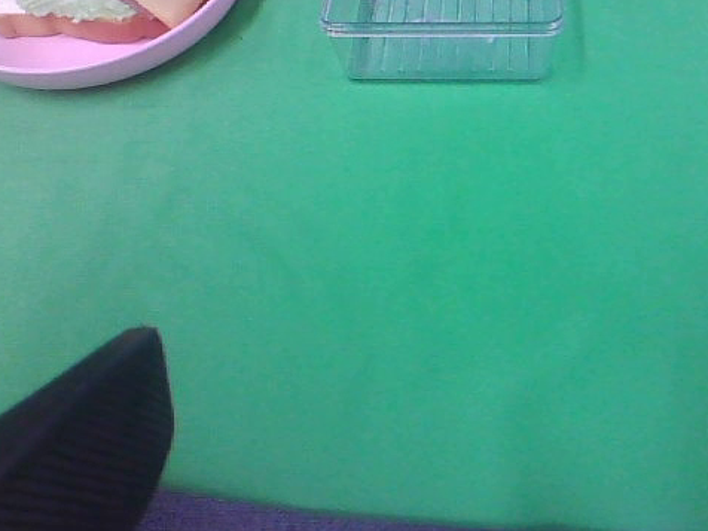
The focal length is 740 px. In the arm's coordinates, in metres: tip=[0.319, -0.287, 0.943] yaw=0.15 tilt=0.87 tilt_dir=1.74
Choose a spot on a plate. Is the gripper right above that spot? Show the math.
Plate: pixel (37, 63)
Going straight down, the gripper lands at: (431, 498)
Offset right in the picture: about -0.234 m
Offset up in the picture: about 0.248 m
Picture right, in the arm's axes = (cos(yaw), sin(yaw)) = (cos(0.15), sin(0.15)) = (0.989, 0.149)
Picture up, in the arm's axes = (-sin(yaw), cos(yaw)) = (-0.149, 0.989)
Move = offset right * picture right + offset up * picture up = -0.234 * (0.989, 0.149) + 0.248 * (-0.149, 0.989) = (-0.268, 0.210) m
Goal = tip + move = (0.319, -0.287) + (-0.268, 0.210) = (0.051, -0.077) m
Length of the move = sqrt((-0.268)^2 + 0.210^2) = 0.340 m
Lined up (within 0.02 m)? 0.340 >= 0.02, so no
